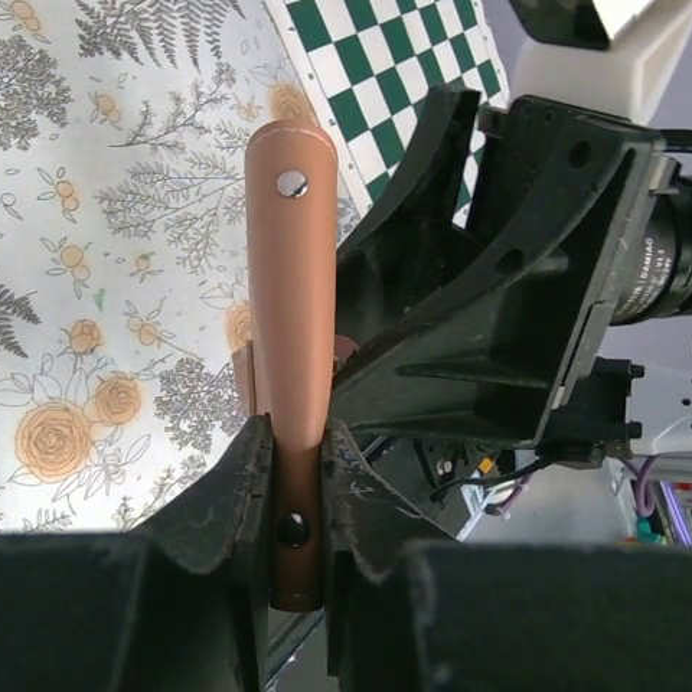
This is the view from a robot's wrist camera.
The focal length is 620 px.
[INFO] the brown cover len (centimeters): 10.3
[INFO] the brown cover aperture needed (centimeters): 1.7
[INFO] camera range to the brown cover (centimeters): 13.1
